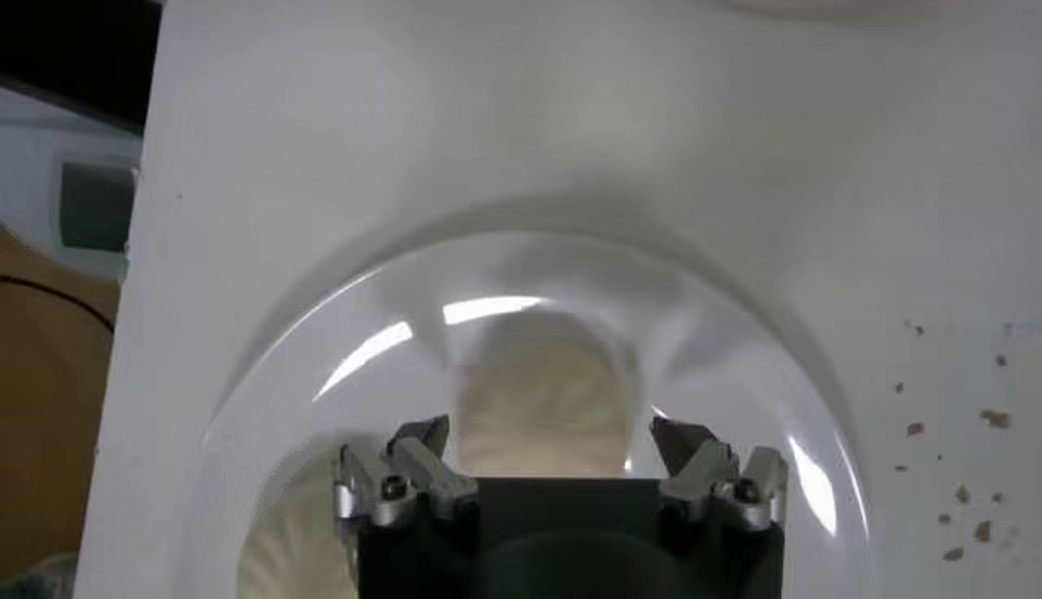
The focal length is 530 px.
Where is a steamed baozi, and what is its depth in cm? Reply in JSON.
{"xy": [539, 396], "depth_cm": 25.7}
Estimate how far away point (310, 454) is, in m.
0.250
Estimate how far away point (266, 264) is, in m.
0.265
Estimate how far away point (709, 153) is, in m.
0.268
